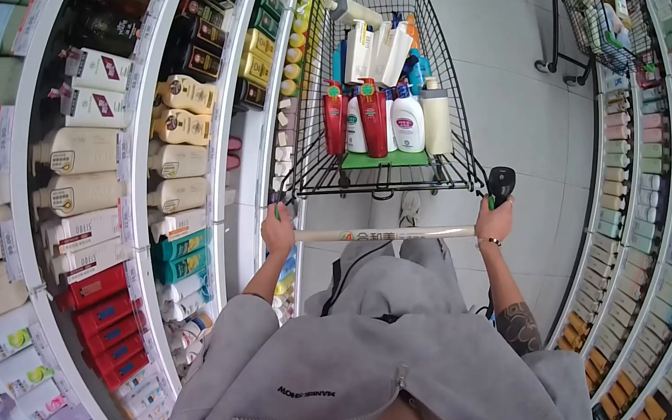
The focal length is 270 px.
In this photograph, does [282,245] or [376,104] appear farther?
[376,104]

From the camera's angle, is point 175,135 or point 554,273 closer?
point 175,135

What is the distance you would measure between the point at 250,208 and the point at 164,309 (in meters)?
0.560

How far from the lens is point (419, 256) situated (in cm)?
65.4

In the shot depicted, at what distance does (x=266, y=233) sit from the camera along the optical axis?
0.619 metres

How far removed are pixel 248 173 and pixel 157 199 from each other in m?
0.525

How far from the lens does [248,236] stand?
1.105 metres

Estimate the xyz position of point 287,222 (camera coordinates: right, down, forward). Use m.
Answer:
(-0.112, 0.030, 0.622)

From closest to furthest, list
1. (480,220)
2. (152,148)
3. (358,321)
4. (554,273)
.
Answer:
(358,321) → (480,220) → (152,148) → (554,273)

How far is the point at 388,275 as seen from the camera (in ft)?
1.678

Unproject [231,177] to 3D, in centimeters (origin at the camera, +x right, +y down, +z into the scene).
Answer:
(-45.5, -14.1, 112.6)

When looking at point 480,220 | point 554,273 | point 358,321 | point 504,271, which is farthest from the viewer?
point 554,273

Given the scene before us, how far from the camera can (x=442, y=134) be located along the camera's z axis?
0.758 m

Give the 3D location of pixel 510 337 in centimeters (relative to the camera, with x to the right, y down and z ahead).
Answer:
(29.2, 21.8, 35.5)

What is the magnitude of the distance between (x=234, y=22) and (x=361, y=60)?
0.448 meters

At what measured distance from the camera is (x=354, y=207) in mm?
1561

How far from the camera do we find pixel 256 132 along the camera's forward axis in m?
1.044

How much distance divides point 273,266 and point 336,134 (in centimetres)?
51.4

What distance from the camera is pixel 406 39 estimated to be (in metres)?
0.732

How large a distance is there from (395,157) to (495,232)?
0.424m

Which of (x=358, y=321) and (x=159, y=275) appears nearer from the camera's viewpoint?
(x=358, y=321)

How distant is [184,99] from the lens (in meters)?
0.595

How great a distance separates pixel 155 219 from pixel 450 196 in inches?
54.36
